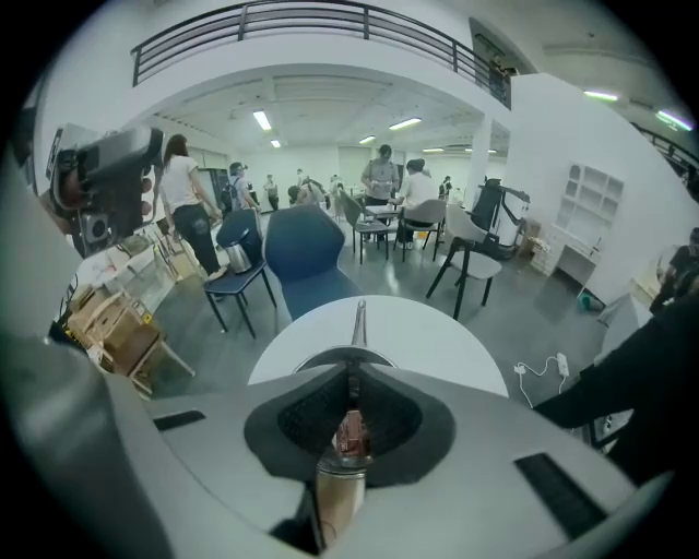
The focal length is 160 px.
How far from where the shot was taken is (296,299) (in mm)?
871

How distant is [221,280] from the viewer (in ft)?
3.290

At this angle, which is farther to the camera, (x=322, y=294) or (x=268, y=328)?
(x=268, y=328)

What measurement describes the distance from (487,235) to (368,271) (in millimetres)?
1339

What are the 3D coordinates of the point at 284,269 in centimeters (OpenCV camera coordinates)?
(-38.2, -8.4, 89.3)

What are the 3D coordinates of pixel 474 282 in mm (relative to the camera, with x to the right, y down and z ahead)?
(1557, -22, 1822)

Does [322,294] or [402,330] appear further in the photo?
[322,294]

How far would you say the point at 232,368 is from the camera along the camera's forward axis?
1041mm

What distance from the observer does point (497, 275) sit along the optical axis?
77.48 inches

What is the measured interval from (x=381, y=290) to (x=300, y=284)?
98.3 cm

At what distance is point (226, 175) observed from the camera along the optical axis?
174.43 inches

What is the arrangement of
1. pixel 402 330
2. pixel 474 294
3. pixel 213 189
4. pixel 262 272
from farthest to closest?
pixel 213 189 → pixel 474 294 → pixel 262 272 → pixel 402 330

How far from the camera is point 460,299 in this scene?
1.191 meters

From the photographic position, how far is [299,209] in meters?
0.862

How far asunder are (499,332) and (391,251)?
69.40 inches

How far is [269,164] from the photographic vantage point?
16.186ft

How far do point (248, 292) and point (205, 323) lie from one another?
0.596 m
